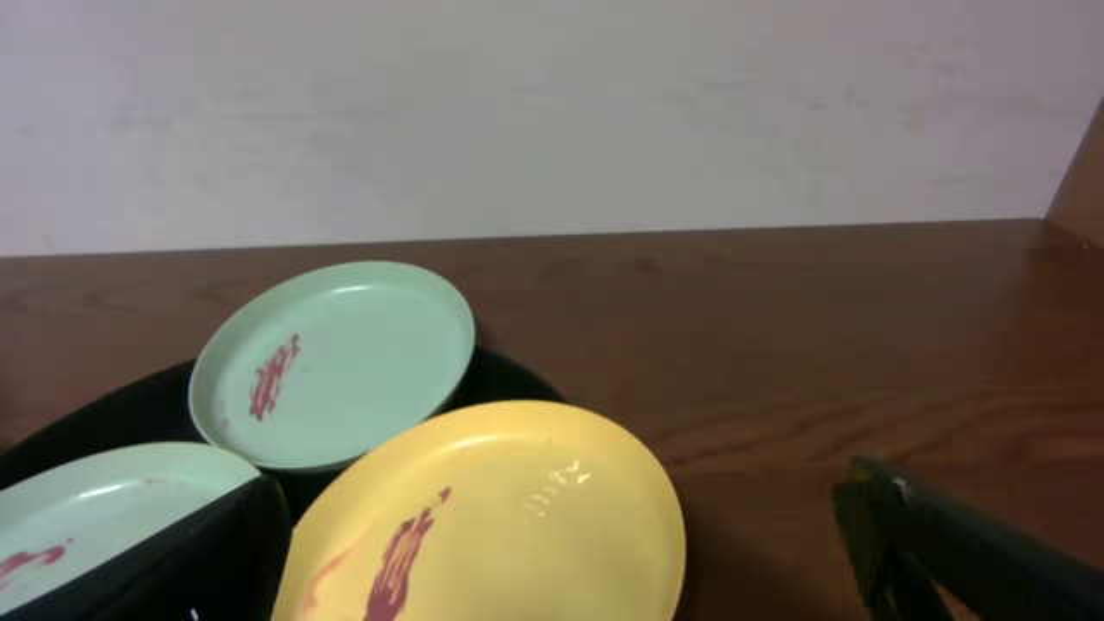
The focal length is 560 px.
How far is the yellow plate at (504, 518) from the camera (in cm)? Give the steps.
Physical span ≈ 17.6 cm
Edge pixels: (307, 511), (680, 511)
Apparent span = 680 - 307 = 373 px
Depth = focal length × physical span / apparent span = 560 × 17.6 / 373 = 26.4 cm
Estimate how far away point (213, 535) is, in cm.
7.6
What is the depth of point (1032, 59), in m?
0.515
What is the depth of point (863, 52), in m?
0.512
